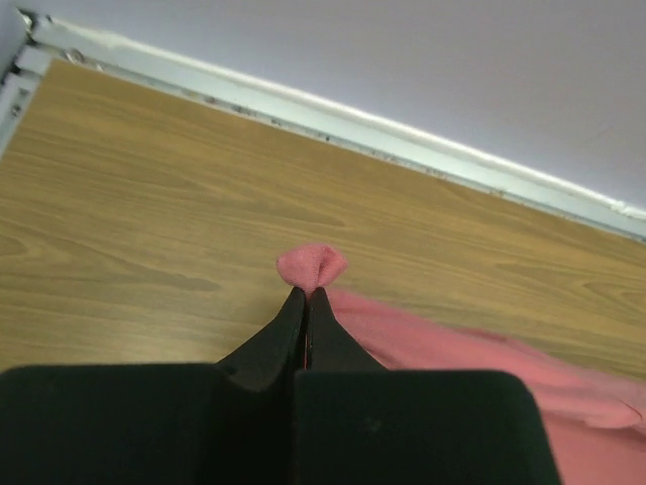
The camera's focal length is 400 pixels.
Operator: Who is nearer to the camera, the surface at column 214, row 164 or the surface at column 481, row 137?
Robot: The surface at column 214, row 164
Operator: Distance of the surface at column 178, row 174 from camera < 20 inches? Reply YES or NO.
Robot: YES
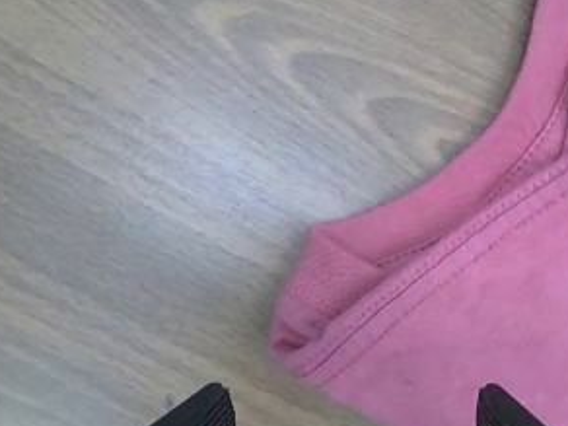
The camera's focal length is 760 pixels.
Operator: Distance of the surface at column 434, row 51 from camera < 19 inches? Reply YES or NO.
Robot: YES
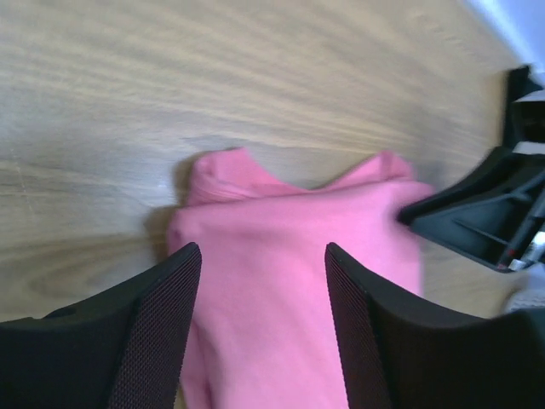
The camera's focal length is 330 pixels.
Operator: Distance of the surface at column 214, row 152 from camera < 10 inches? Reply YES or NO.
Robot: YES
